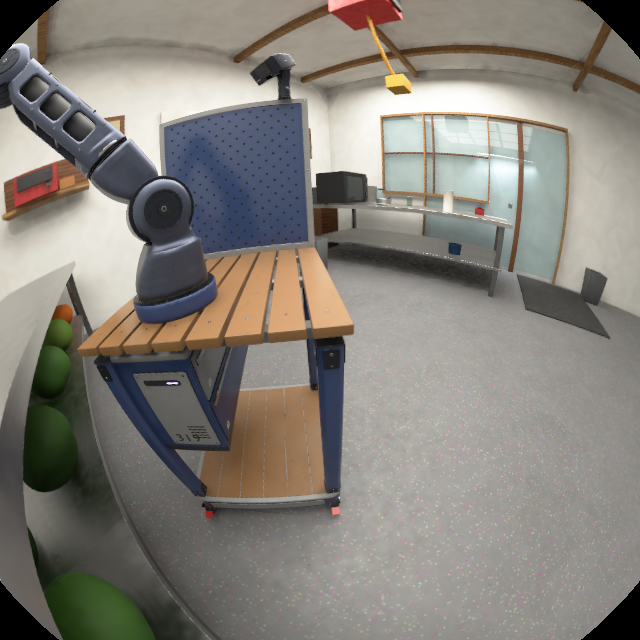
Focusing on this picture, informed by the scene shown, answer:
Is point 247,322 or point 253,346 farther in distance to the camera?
point 253,346

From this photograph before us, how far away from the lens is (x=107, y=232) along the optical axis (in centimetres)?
206.3

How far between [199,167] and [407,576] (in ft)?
5.35

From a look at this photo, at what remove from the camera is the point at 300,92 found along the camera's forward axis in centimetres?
345.2

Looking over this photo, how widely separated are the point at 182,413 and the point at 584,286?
498.9 cm

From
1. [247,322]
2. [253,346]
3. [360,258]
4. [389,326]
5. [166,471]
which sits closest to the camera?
[247,322]

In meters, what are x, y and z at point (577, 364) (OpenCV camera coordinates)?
(2.183, 0.377, 1.272)

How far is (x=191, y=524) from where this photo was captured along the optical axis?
675 millimetres

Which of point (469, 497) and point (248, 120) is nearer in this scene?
point (248, 120)

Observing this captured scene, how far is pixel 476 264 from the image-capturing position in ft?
8.07

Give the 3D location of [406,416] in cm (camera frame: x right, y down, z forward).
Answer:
(45.5, 50.8, 118.9)

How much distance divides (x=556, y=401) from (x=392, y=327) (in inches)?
56.26

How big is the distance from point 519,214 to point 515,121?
65.83 inches

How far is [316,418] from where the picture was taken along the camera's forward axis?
3.389ft

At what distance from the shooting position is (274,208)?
2.694 feet

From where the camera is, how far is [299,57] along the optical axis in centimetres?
250.7

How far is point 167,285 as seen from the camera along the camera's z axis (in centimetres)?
40.4

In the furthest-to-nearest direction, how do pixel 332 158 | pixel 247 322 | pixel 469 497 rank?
pixel 332 158, pixel 469 497, pixel 247 322

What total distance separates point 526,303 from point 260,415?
3078 millimetres

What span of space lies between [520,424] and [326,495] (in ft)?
3.72

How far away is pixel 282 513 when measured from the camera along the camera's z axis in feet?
2.52

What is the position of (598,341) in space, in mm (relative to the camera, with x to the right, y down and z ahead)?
(3024, 233, 1461)
